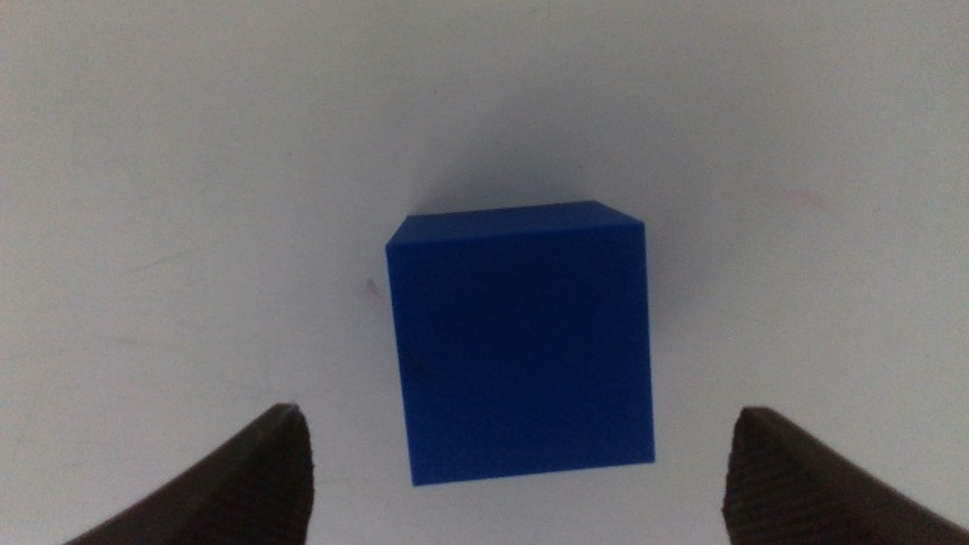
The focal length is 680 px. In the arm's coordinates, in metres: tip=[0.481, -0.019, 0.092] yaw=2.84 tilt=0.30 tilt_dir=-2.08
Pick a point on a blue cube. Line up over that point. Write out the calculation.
Blue cube: pixel (520, 279)
Spot straight below the gripper: (507, 434)
Gap right in the image: about 0.002 m
Gap up in the image: about 0.031 m
Image right, in the arm's axes = (cos(yaw), sin(yaw)) = (cos(2.84), sin(2.84)) = (-0.955, 0.297)
Image up, in the arm's axes = (-sin(yaw), cos(yaw)) = (-0.297, -0.955)
Move = gap right * image right + gap up * image up = 0.002 * (-0.955, 0.297) + 0.031 * (-0.297, -0.955) = (-0.011, -0.029) m
Target = tip + move = (0.481, -0.019) + (-0.011, -0.029) = (0.470, -0.048) m
Length of the move = sqrt((-0.011)^2 + (-0.029)^2) = 0.031 m
Lined up to begin with (within 0.02 m)? 0.031 >= 0.02, so no
